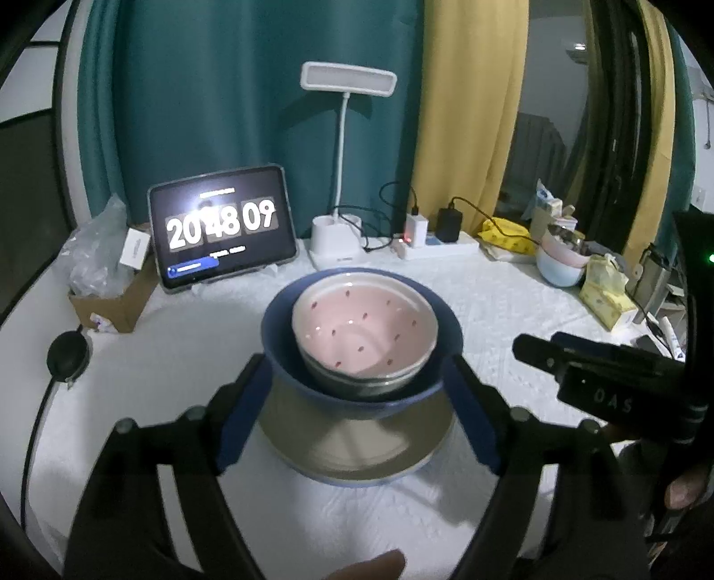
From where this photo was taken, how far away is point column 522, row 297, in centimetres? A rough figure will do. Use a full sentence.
From the lens, point column 522, row 297 is about 44 cm away.
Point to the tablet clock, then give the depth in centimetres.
column 223, row 228, 41 cm
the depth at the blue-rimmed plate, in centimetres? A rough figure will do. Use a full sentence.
Along the camera's viewing axis, the blue-rimmed plate is 22 cm out.
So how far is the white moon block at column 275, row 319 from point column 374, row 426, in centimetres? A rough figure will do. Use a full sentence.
I can't spot any white moon block.
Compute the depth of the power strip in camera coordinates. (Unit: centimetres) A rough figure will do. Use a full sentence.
Relative to the camera, the power strip sits at a depth of 54 cm.
